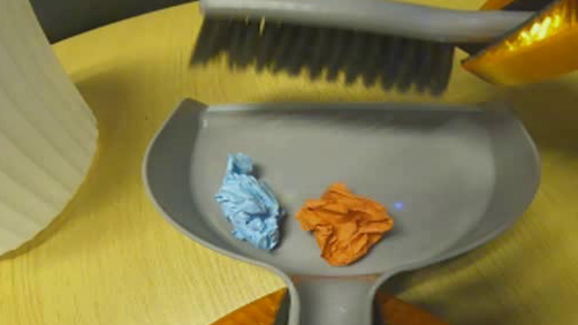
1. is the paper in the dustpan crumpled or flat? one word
crumpled
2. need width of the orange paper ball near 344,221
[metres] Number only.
0.038
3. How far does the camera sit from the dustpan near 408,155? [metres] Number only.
0.220
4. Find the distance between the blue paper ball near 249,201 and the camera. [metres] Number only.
0.191
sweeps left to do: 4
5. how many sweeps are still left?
4 sweeps
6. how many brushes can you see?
just one
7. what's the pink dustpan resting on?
the dustpan is grey, not pink; it's over a light wood-look surface
